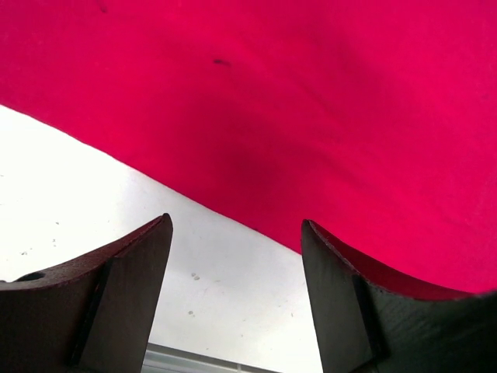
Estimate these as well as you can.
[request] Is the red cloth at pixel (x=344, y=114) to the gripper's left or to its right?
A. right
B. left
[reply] A.
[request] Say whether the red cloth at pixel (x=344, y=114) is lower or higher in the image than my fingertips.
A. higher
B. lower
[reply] A.
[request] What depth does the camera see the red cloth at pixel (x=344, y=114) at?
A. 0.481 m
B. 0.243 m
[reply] B.
